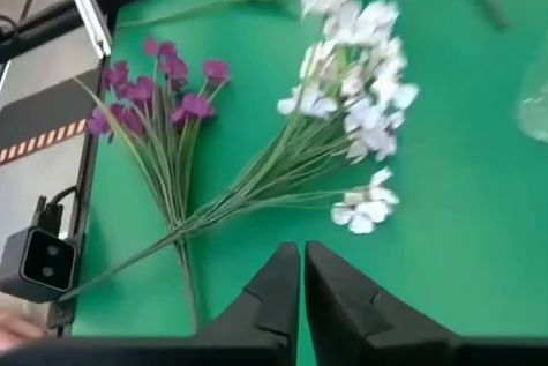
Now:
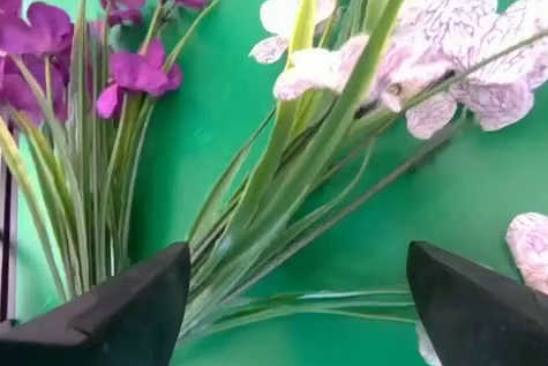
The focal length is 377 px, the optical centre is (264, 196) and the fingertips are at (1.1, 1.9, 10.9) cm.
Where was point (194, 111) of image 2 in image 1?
[220, 131]
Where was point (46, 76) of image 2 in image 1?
[145, 108]
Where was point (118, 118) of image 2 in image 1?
[183, 125]
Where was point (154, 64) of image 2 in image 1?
[202, 103]
